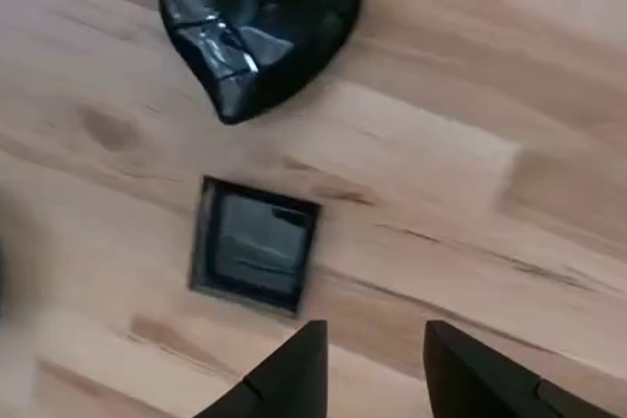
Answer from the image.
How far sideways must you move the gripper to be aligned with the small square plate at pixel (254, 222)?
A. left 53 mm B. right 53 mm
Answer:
A
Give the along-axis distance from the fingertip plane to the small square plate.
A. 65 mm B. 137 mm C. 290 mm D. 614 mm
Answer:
B
